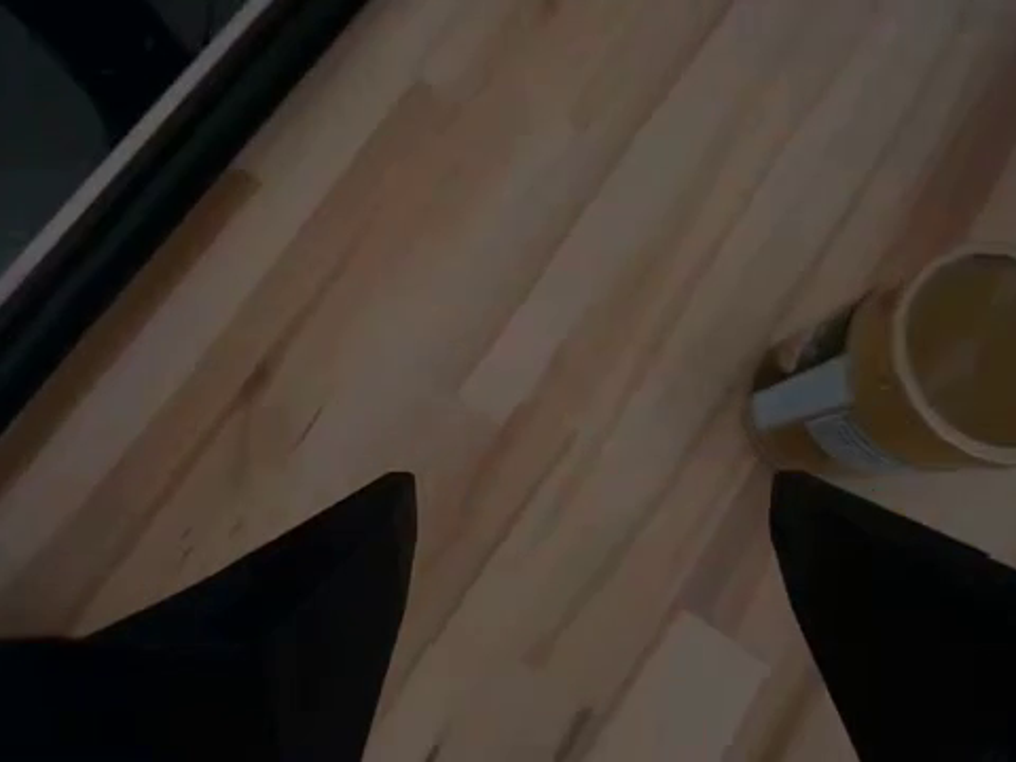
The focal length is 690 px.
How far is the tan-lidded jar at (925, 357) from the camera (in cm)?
18.6
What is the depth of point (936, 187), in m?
0.303
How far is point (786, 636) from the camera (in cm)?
26.8
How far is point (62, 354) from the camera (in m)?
0.264
